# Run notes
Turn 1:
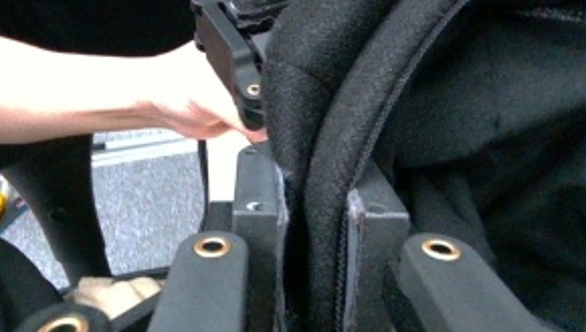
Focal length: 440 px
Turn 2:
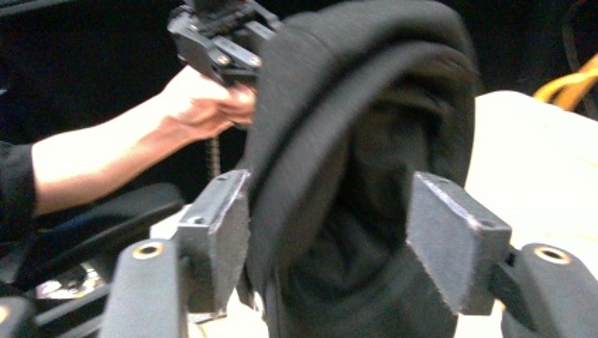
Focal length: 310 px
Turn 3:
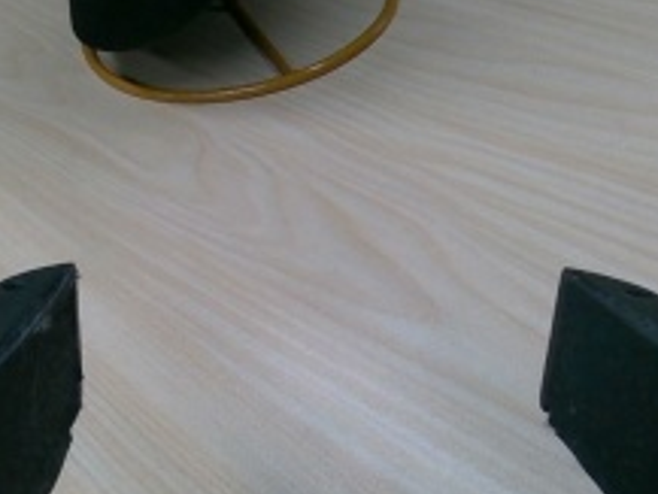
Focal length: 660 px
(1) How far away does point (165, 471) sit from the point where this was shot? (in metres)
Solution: About 0.174 m.
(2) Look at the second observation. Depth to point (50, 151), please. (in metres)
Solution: About 0.379 m.
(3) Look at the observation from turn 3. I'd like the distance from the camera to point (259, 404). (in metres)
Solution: About 0.186 m.
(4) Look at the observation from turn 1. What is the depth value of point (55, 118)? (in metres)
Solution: About 0.294 m.
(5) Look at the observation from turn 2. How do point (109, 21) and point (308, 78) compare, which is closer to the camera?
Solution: Point (308, 78).
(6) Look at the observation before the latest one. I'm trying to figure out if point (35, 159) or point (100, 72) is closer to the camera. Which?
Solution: Point (35, 159).
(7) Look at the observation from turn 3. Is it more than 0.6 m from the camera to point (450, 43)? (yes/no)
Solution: No.
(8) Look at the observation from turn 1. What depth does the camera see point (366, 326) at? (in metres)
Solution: About 0.083 m.
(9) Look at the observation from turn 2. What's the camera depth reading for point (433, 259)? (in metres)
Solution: About 0.089 m.
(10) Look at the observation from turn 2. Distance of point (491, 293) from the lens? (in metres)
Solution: About 0.072 m.
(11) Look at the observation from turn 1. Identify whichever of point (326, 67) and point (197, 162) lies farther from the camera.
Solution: Point (197, 162).
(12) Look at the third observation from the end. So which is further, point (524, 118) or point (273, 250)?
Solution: Point (524, 118).
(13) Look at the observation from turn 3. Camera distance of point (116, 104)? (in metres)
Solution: About 0.286 m.
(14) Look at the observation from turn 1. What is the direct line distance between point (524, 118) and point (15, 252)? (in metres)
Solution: About 0.387 m.
